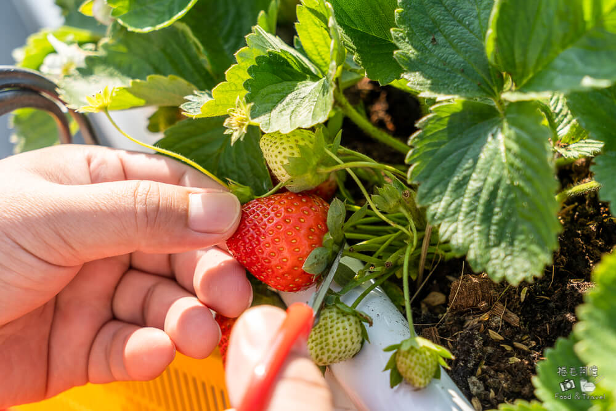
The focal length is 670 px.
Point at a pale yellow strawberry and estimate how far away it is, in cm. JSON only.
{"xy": [335, 337], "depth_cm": 20.0}
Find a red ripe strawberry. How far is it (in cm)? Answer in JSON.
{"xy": [279, 238], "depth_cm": 21.5}
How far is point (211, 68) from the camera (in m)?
0.30
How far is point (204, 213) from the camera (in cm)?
22.3
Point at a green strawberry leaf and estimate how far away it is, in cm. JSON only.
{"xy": [488, 183], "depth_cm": 18.3}
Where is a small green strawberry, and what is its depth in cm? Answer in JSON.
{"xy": [295, 158], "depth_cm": 21.2}
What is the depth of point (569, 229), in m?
0.23
